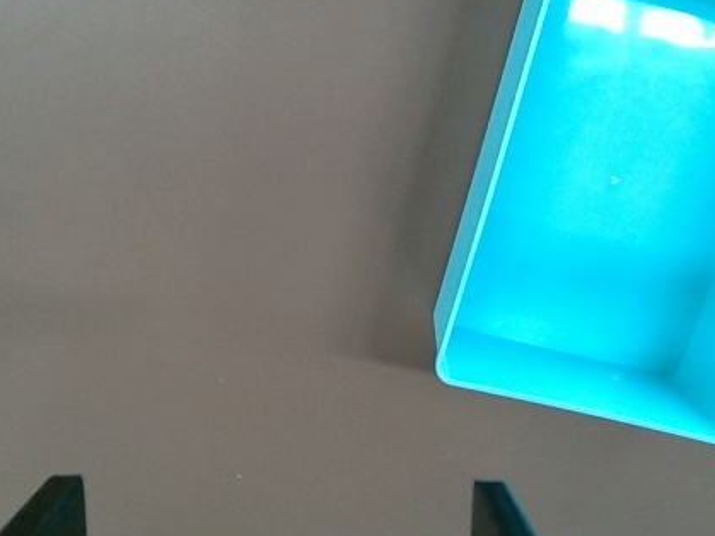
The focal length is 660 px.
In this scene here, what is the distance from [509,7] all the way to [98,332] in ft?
1.422

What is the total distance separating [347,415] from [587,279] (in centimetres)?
23.9

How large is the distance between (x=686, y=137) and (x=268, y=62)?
1.104ft

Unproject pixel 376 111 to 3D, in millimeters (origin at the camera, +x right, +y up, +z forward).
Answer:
(15, 124, 524)

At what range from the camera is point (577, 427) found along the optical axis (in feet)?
1.970

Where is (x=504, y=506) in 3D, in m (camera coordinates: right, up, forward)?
(0.029, -0.047, 0.133)

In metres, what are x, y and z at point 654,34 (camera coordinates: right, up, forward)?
(0.228, 0.179, 0.511)

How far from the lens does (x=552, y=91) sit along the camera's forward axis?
0.521 metres

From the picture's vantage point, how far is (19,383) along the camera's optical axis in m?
0.583

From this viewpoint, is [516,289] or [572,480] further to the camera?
[572,480]

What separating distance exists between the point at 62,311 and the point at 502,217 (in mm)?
385

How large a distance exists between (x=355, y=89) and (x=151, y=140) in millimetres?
171

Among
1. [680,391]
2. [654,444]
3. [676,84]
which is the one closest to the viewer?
[676,84]

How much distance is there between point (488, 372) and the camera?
1.652 ft

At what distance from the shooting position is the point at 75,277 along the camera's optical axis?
557 mm

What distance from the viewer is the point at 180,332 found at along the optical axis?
0.571 meters

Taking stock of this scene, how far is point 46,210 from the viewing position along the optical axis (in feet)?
1.775

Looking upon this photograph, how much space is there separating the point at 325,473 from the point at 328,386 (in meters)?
0.088

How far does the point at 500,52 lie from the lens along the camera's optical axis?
0.514 metres

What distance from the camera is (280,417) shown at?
23.40 inches

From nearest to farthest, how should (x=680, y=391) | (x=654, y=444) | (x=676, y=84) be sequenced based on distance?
(x=676, y=84), (x=680, y=391), (x=654, y=444)

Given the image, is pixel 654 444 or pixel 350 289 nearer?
pixel 350 289

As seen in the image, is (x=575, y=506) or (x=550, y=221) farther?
(x=575, y=506)
